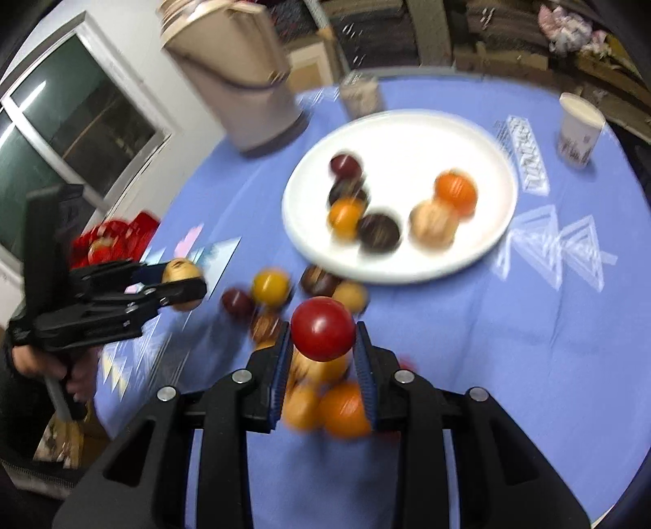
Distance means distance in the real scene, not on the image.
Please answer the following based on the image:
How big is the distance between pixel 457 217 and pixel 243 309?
224mm

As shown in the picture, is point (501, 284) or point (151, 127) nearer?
point (501, 284)

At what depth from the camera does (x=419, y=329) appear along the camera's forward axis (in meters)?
0.190

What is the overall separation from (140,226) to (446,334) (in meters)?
1.055

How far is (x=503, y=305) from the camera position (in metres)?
0.168

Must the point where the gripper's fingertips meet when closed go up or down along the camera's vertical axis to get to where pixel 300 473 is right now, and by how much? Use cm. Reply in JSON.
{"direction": "down", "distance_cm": 14.0}

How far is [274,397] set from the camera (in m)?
0.071

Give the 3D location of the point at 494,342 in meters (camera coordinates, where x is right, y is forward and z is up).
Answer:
(0.138, 0.159, -0.059)

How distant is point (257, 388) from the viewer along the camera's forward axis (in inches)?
2.96

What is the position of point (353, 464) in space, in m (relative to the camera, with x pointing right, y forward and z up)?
(0.026, 0.154, -0.157)

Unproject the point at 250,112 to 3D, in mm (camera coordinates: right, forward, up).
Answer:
(-118, 350, 260)

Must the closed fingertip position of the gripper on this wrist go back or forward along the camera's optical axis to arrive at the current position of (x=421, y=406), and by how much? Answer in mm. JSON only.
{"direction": "back", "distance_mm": 69}

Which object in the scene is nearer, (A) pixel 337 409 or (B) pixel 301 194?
(A) pixel 337 409

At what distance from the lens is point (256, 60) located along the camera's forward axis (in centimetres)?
28.3

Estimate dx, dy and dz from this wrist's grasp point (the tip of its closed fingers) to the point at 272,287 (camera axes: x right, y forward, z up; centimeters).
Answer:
(-4.6, 10.1, 1.8)

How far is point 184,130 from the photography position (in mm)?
1089

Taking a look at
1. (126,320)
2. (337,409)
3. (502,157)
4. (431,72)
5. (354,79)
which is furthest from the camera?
(431,72)

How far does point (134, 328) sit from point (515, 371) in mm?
272

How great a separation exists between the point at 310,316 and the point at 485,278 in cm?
16.6

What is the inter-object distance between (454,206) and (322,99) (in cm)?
42.0

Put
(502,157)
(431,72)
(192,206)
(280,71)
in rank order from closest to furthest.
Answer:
1. (502,157)
2. (280,71)
3. (192,206)
4. (431,72)

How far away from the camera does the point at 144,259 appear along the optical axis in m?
0.410

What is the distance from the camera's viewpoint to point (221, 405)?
0.061 meters

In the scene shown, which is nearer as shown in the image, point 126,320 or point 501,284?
point 126,320

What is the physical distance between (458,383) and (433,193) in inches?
7.47

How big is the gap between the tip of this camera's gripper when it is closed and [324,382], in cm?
7.1

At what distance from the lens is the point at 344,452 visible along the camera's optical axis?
16.1cm
